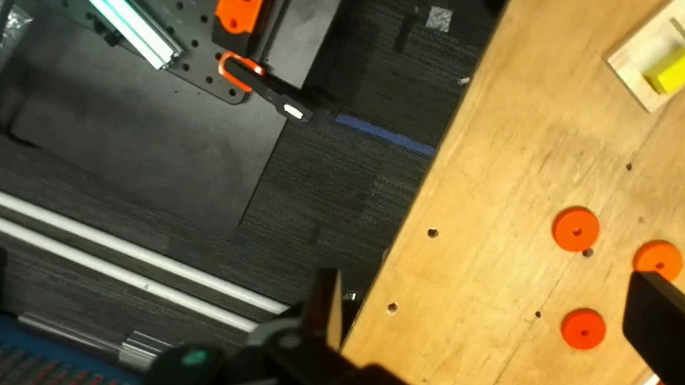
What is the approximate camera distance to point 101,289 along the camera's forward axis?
1.525 meters

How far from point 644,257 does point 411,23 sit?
0.927 metres

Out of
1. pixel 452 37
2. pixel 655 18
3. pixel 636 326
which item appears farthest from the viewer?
pixel 452 37

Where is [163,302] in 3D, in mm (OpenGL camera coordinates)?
(-492, -308, -1514)

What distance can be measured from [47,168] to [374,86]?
2.852 feet

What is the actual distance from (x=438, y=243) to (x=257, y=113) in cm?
23.8

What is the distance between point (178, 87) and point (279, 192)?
2.707 feet

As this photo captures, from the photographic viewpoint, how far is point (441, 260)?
1.497 feet

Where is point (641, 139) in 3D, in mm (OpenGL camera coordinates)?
(234, 42, -404)

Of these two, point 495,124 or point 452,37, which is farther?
point 452,37

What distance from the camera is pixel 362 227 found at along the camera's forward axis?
4.545ft

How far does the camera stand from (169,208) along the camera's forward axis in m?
0.613

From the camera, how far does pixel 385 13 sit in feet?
4.048

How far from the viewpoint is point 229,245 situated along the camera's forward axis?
4.753 ft

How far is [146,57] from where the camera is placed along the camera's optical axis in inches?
21.46

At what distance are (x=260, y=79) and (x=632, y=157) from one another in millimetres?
334

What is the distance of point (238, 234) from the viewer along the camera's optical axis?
1.435m

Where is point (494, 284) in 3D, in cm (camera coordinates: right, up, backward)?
(13.3, -8.1, -45.6)

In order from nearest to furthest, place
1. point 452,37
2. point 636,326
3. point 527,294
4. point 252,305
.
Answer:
point 636,326 < point 527,294 < point 452,37 < point 252,305

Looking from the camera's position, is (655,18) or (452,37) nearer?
(655,18)

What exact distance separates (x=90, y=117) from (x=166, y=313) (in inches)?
40.94

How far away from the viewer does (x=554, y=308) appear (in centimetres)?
45.5

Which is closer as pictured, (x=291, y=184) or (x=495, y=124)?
(x=495, y=124)
